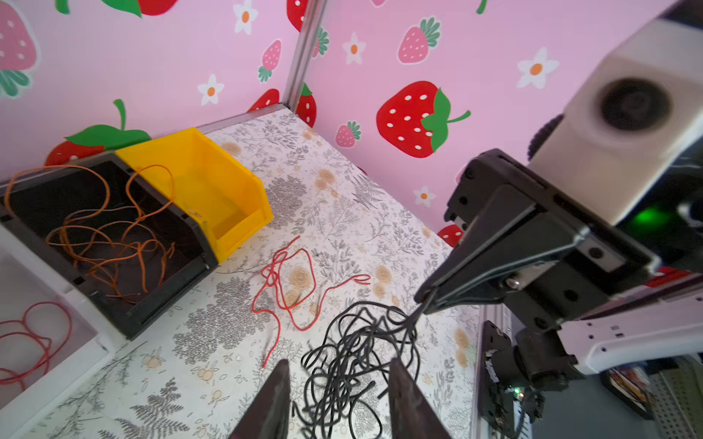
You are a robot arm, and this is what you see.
**Question:** Is the yellow bin at (220, 194) beyond a 0.2 metres straight-line reach from the fingertips of the gripper?
**Answer:** yes

**Question:** Moving the yellow bin at (220, 194) toward the black plastic bin at (71, 186): is that a move to the left or to the right in this view?
**Answer:** left

**Question:** In camera depth, does carrying the yellow bin at (220, 194) to the black plastic bin at (71, 186) take it farther from the lens or closer to the lens?
**Answer:** closer

